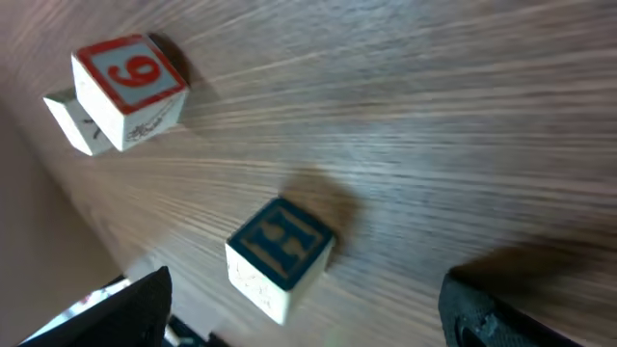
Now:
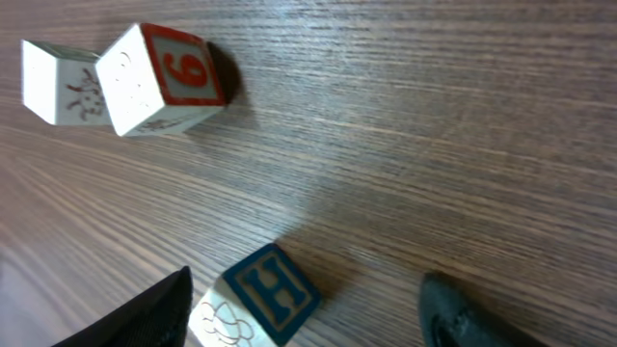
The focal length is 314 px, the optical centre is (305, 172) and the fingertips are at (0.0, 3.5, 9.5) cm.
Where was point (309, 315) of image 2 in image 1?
[318, 255]
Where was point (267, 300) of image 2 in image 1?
[273, 252]
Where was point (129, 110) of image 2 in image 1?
[112, 128]
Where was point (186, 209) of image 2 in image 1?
[213, 186]
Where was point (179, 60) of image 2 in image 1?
[124, 66]
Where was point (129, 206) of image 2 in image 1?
[182, 195]
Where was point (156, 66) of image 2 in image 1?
[103, 83]
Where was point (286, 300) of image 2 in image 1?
[295, 247]
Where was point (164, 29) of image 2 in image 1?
[97, 46]
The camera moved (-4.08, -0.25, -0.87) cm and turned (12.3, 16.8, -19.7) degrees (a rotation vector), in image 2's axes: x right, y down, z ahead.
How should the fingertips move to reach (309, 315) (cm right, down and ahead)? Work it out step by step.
Match in image 1: (318, 255)
Lens distortion: small
Without the rotation = (318, 255) rotated by (-12.3, -16.8, 19.7) degrees = (177, 320)
Parallax in x = 177 - 309 = -132 px
Pixels from centre = 177 - 305 = -128 px
Depth = (focal length × move right - pixels from centre × move ahead) / parallax = (314 × (-4.08) - (-128) × (-0.87)) / (-132) = (-1281.12 - 111.36) / (-132) = -1392.48 / (-132) = 10.5 cm
Right of the camera = (x - centre x) × depth / focal length = (309 - 305) × 10.5 / 314 = 0.1 cm
Down from the camera = (y - centre y) × depth / focal length = (315 - 172) × 10.5 / 314 = 4.8 cm
Offset = (right, down, depth) - fingertips = (0.1, 4.8, 10.5) - (0.0, 3.5, 9.5) = (0.1, 1.3, 1.0) cm
Is that point where the fingertips would close? maybe
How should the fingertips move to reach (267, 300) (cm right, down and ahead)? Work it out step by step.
Match in image 1: (273, 252)
Lens distortion: small
Without the rotation = (273, 252) rotated by (-12.3, -16.8, 19.7) degrees = (125, 303)
Parallax in x = 125 - 267 = -142 px
Pixels from centre = 125 - 305 = -180 px
Depth = (focal length × move right - pixels from centre × move ahead) / parallax = (314 × (-4.08) - (-180) × (-0.87)) / (-142) = (-1281.12 - 156.6) / (-142) = -1437.72 / (-142) = 10.1 cm
Right of the camera = (x - centre x) × depth / focal length = (267 - 305) × 10.1 / 314 = -1.2 cm
Down from the camera = (y - centre y) × depth / focal length = (300 - 172) × 10.1 / 314 = 4.1 cm
Offset = (right, down, depth) - fingertips = (-1.2, 4.1, 10.1) - (0.0, 3.5, 9.5) = (-1.2, 0.6, 0.6) cm
Is that point where the fingertips would close? yes
